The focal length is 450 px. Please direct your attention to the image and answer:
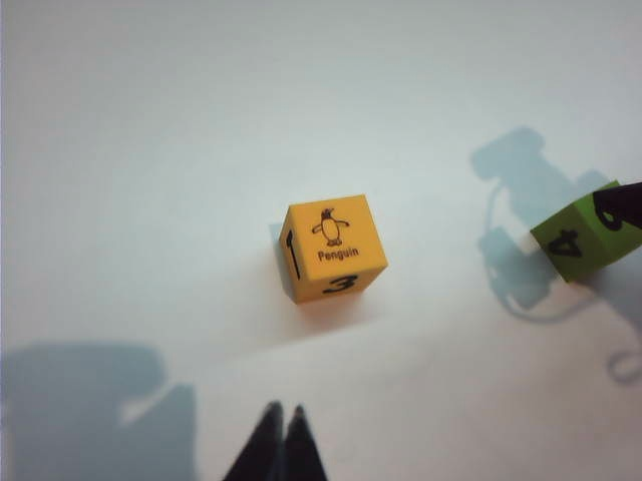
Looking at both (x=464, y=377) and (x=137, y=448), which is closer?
(x=137, y=448)

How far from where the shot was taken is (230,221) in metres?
0.32

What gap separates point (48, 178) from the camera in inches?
11.94

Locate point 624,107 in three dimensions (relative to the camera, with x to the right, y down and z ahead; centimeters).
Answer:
(30.4, -13.9, 47.2)

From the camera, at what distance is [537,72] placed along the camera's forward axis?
0.46m

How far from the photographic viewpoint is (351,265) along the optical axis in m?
0.27

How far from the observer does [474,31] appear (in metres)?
0.47

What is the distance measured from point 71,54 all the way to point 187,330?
9.12 inches

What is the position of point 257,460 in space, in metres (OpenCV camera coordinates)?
(-0.013, 0.038, 0.080)

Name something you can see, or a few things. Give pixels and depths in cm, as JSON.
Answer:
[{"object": "green block", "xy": [592, 230], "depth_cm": 32.7}]

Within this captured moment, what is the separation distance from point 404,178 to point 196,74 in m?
0.19

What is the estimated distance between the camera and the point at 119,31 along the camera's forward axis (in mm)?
364

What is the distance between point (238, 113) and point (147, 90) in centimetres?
6.9

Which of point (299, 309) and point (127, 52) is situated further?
point (127, 52)

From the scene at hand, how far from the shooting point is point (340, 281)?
0.28 meters

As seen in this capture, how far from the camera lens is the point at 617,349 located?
0.35 meters

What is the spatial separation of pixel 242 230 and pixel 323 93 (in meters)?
0.15

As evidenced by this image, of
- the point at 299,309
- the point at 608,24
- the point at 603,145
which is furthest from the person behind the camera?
the point at 608,24
